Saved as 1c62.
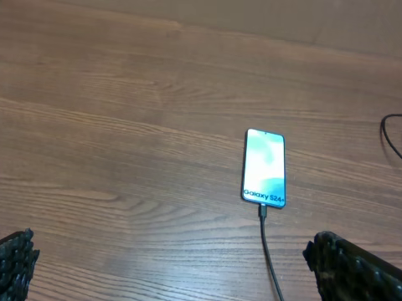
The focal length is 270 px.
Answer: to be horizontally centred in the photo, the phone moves left.
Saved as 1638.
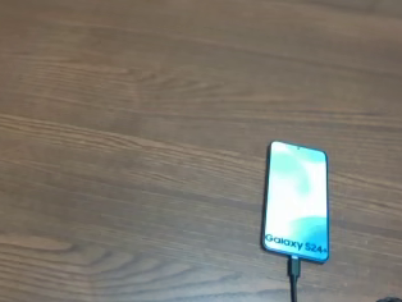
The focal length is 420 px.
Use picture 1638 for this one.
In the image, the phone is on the right.
